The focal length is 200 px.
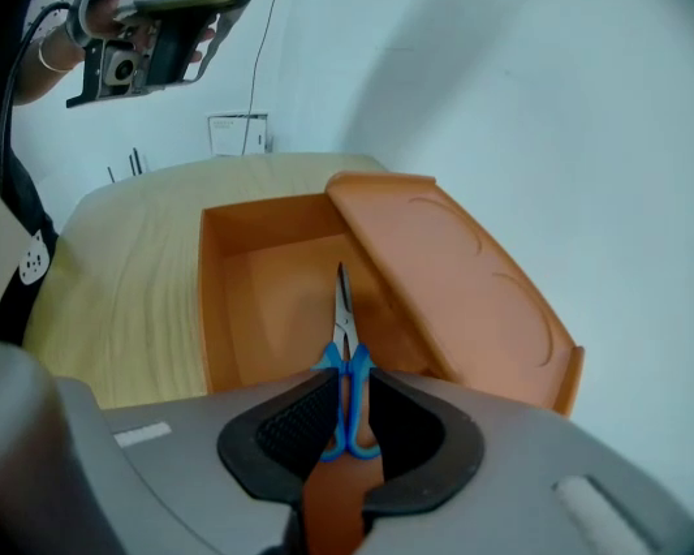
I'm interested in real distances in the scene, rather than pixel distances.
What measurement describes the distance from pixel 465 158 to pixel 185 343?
41.2 centimetres

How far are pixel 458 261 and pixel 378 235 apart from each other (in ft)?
0.225

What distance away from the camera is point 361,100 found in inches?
15.52

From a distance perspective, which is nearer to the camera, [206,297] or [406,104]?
[206,297]

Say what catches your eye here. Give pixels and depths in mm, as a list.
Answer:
- scissors (345, 336): 143 mm
- orange container (248, 296): 156 mm

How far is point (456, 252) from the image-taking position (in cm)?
14.8

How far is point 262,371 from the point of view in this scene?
12.7 cm

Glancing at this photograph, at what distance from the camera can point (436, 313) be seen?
109 millimetres

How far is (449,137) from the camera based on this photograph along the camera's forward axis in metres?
0.258

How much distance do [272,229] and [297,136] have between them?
0.832 m

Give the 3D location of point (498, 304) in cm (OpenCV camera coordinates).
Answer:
(11.3, 2.1, 12.4)

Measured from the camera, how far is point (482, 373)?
0.091 meters

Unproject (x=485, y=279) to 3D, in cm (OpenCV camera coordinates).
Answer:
(10.9, 0.2, 13.6)

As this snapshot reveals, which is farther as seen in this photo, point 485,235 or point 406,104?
point 406,104

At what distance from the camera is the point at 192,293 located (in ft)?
0.489

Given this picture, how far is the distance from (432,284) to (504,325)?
0.206 feet

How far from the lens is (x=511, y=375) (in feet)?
0.301

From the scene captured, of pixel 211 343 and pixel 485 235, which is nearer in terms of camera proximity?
pixel 211 343
